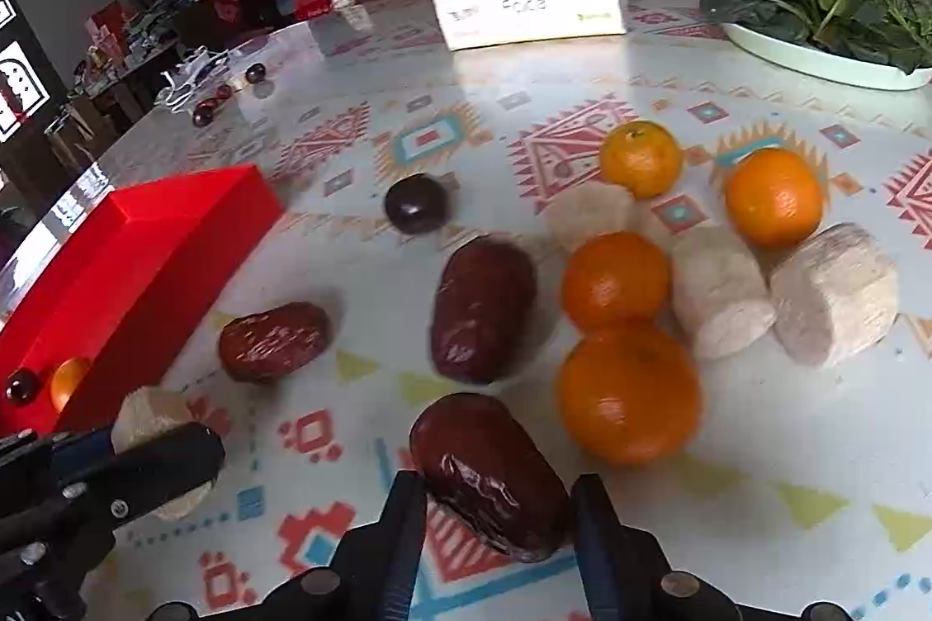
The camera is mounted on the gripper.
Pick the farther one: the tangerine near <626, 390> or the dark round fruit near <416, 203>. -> The dark round fruit
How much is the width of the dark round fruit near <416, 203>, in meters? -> 0.026 m
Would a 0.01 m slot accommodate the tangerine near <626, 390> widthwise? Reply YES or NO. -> NO
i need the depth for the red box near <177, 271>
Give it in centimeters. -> 20.7 cm
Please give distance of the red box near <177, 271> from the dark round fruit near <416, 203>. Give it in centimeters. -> 12.2 cm
